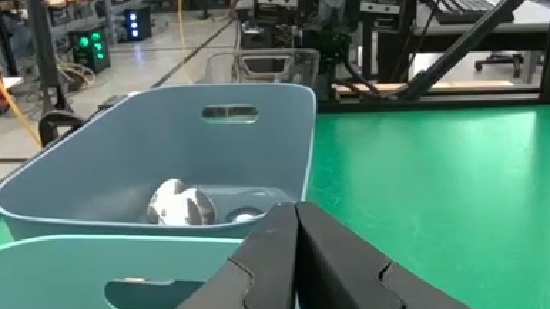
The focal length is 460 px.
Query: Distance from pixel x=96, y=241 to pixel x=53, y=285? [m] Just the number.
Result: 0.033
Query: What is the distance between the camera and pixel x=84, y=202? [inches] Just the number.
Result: 14.3
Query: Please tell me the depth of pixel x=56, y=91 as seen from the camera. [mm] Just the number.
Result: 3593
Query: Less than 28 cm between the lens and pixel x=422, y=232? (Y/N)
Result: N
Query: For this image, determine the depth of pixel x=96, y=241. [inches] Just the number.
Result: 8.5
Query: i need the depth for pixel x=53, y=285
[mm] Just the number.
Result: 220
